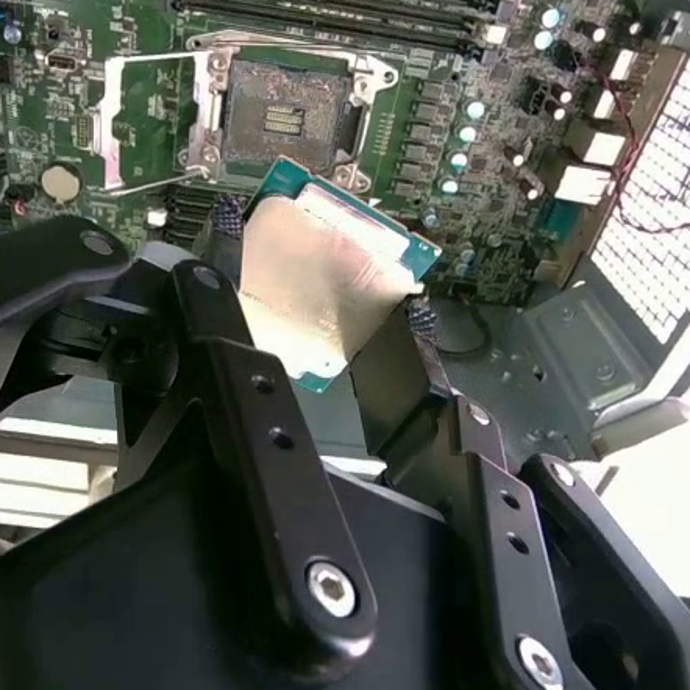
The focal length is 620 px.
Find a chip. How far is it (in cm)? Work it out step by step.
Pixel: (283, 111)
Endpoints: (227, 110), (340, 123)
Apparent size = sqrt((340 - 227)**2 + (123 - 110)**2) = 114 px
True size ~ 5.7 cm
Depth = focal length * true size / apparent size = 620 * 5.7 / 114 = 31.0 cm
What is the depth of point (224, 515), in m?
0.072
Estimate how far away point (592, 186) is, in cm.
29.9
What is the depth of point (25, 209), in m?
0.343
